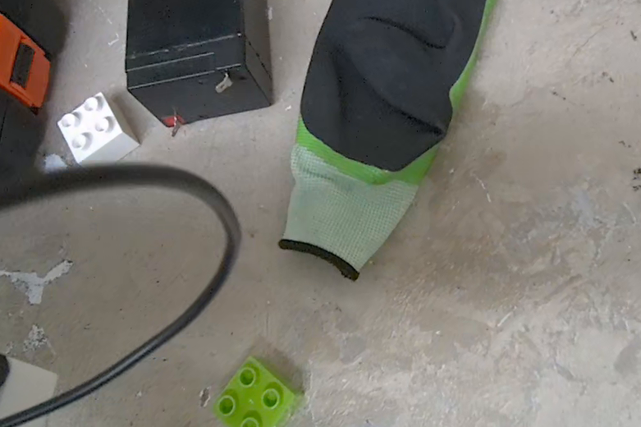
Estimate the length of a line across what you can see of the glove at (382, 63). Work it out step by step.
Physical size: about 9.3 cm
Edge pixels: (317, 41), (463, 92)
Size in pixels = sqrt((463 - 317)^2 + (92 - 41)^2) = 155 px
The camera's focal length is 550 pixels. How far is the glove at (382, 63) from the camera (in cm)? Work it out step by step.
Distance from the camera = focal length * physical size / size in pixels = 550 * 9.3 / 155 = 33.0 cm
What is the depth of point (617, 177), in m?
0.304
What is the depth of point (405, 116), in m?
0.304
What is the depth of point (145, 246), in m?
0.329
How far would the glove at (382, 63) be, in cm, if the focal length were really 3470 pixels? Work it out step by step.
Distance from the camera = focal length * physical size / size in pixels = 3470 * 9.3 / 155 = 208.2 cm
